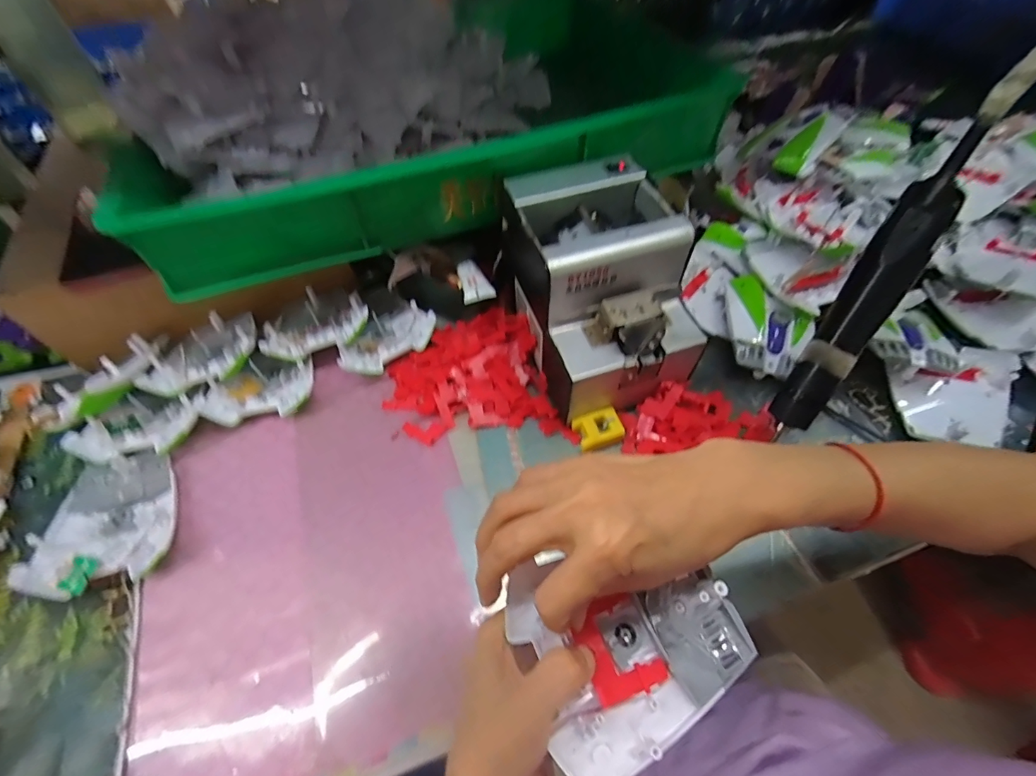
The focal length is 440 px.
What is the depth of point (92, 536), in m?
0.340
